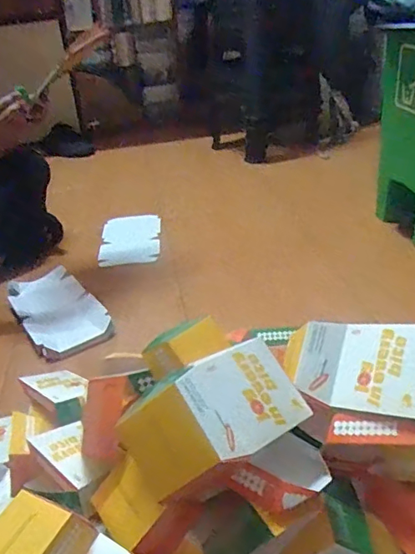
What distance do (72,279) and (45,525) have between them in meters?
0.850

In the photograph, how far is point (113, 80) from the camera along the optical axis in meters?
2.448

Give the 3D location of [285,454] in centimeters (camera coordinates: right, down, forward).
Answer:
(8.7, 20.0, 59.1)

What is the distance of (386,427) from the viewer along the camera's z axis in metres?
0.590

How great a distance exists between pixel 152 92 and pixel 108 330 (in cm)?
171.8

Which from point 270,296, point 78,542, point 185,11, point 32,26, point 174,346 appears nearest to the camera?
point 78,542

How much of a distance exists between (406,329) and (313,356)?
0.365ft

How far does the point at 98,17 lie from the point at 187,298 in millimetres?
1694

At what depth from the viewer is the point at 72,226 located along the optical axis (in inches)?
61.08

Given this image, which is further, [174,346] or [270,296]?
[270,296]

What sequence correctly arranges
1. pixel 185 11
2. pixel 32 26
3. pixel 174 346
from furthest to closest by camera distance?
pixel 185 11 > pixel 32 26 > pixel 174 346

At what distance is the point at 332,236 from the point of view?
159.8cm

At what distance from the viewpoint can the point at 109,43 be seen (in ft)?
7.800

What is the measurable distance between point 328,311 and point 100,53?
5.823ft

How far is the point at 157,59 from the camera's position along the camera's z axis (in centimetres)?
245.0

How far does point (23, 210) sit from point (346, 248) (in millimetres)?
915

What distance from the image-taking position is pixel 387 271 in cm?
137.5

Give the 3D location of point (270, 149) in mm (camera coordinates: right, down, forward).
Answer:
(249, -515, 2126)

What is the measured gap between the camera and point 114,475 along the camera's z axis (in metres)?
0.620

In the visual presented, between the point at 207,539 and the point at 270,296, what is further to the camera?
the point at 270,296

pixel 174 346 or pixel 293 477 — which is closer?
pixel 293 477

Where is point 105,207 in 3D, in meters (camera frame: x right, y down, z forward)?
(-0.338, -0.229, 1.701)

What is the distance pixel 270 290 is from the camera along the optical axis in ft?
4.293
